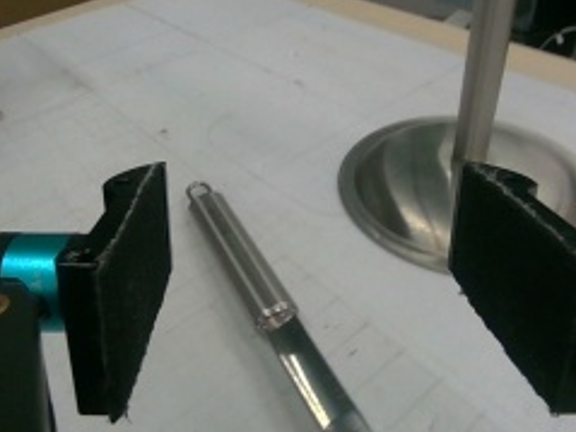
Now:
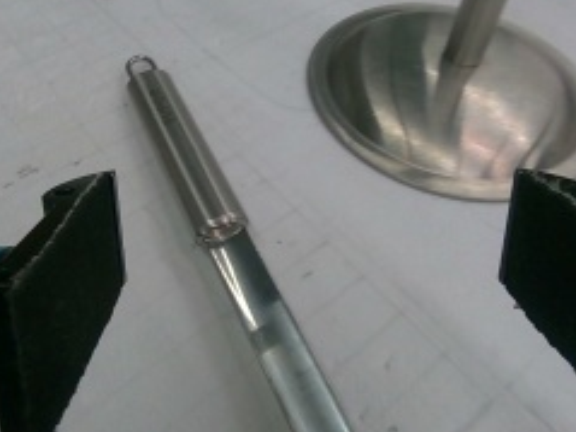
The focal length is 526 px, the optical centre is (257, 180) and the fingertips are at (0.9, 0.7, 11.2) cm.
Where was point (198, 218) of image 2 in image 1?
[255, 309]
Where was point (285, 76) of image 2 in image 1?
[320, 188]
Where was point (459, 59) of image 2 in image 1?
[466, 157]
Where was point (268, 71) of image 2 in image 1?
[305, 185]
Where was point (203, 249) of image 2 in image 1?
[262, 336]
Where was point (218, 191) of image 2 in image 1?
[270, 286]
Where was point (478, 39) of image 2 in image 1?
[480, 137]
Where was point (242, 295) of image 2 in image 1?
[297, 369]
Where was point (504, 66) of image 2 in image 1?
[510, 161]
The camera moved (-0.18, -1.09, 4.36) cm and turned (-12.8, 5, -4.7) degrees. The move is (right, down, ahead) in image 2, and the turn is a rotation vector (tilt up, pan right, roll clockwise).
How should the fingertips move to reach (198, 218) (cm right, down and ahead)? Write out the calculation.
Match in image 1: (255, 309)
Lens distortion: small
With the camera's turn undone = (255, 309) rotated by (12.8, -5, 4.7) degrees = (204, 187)
Shift in y = 187 - 218 = -31 px
Pixels from centre = 187 - 180 = 7 px
Depth = (focal length * move down - pixels from centre * move ahead) / shift = (526 * (-1.09) - 7 * 4.36) / (-31) = (-573.34 - 30.52) / (-31) = -603.86 / (-31) = 19.5 cm
Right of the camera = (x - centre x) * depth / focal length = (198 - 257) * 19.5 / 526 = -2.2 cm
Down from the camera = (y - centre y) * depth / focal length = (218 - 180) * 19.5 / 526 = 1.4 cm
Offset = (right, down, depth) - fingertips = (-2.2, 1.4, 19.5) - (0.9, 0.7, 11.2) = (-3.1, 0.7, 8.3) cm
Between the fingers? no
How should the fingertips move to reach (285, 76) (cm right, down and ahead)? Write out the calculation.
Match in image 1: (320, 188)
Lens distortion: small
With the camera's turn undone = (320, 188) rotated by (12.8, -5, 4.7) degrees = (279, 73)
Shift in x = 279 - 285 = -6 px, too small to triangulate
Depth ~ 27.2 cm
Right of the camera = (x - centre x) * depth / focal length = (285 - 257) * 27.2 / 526 = 1.4 cm
Down from the camera = (y - centre y) * depth / focal length = (76 - 180) * 27.2 / 526 = -5.4 cm
Offset = (right, down, depth) - fingertips = (1.4, -5.4, 27.2) - (0.9, 0.7, 11.2) = (0.5, -6.1, 16.0) cm
Between the fingers? no
